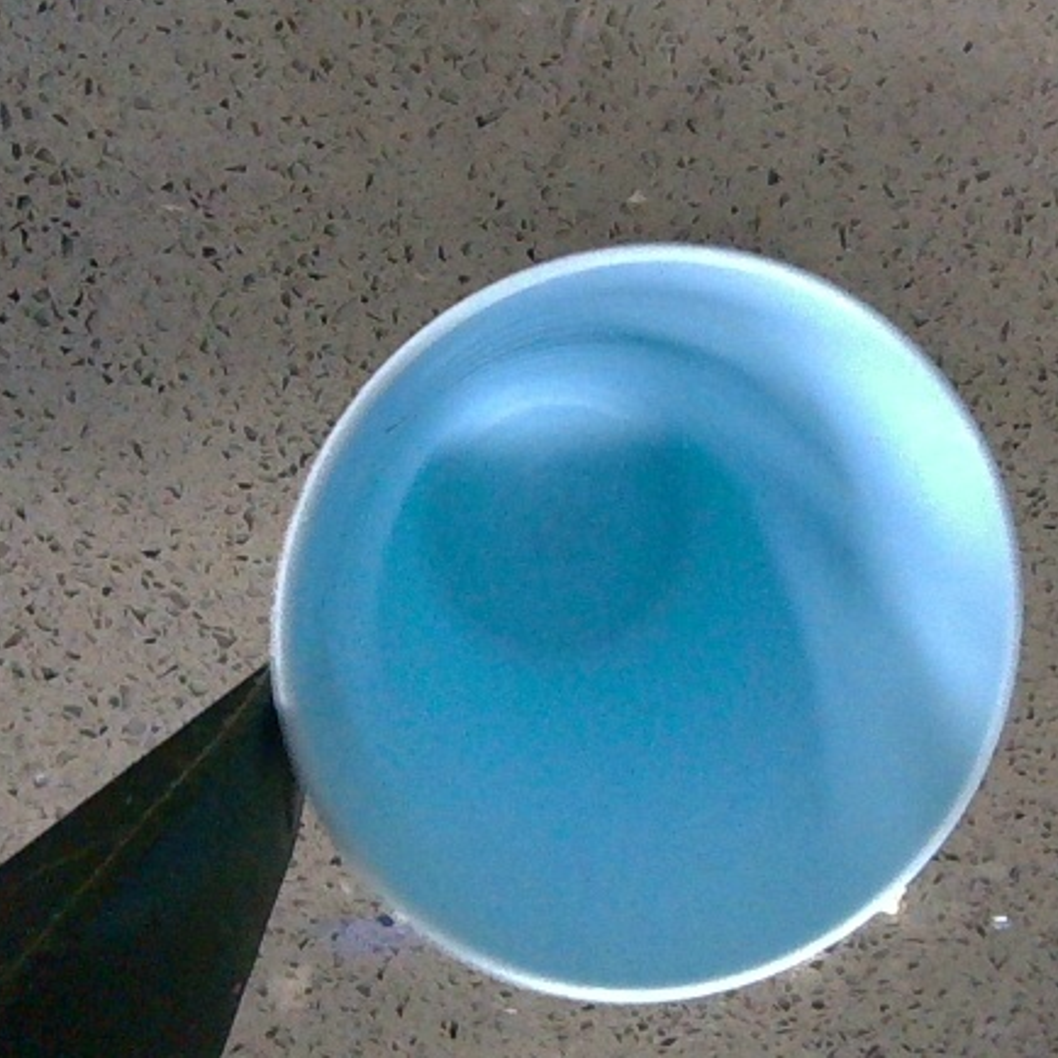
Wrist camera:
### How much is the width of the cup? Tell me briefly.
I'd put it at 7.1 cm.

